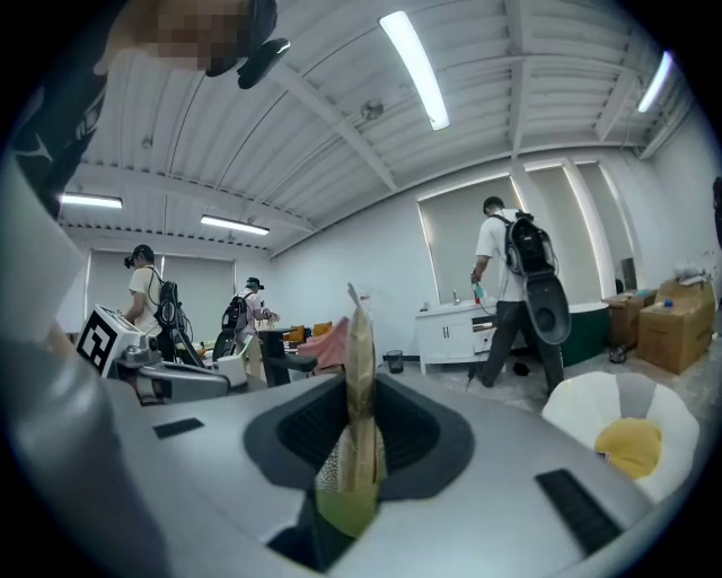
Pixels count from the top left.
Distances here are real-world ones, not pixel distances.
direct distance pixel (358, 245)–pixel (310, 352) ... 2.01 m
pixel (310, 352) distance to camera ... 2.03 m
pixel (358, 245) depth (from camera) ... 3.09 m
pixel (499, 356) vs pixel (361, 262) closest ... pixel (499, 356)
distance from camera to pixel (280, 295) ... 4.36 m
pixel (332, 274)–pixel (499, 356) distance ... 2.98 m
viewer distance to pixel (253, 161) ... 1.63 m
